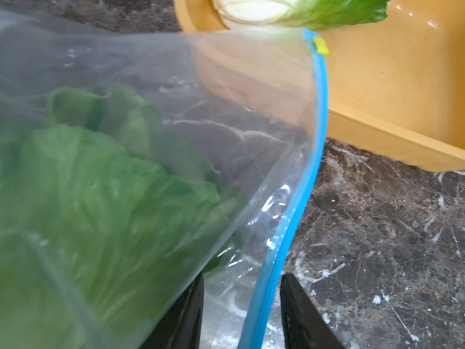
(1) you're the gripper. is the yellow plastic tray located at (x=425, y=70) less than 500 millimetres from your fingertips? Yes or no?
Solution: Yes
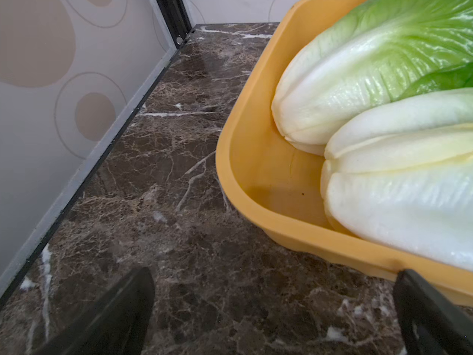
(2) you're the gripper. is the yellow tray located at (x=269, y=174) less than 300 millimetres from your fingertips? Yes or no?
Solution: Yes
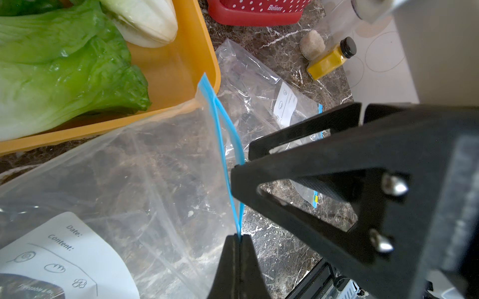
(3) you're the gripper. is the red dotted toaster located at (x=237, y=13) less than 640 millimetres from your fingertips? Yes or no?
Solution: Yes
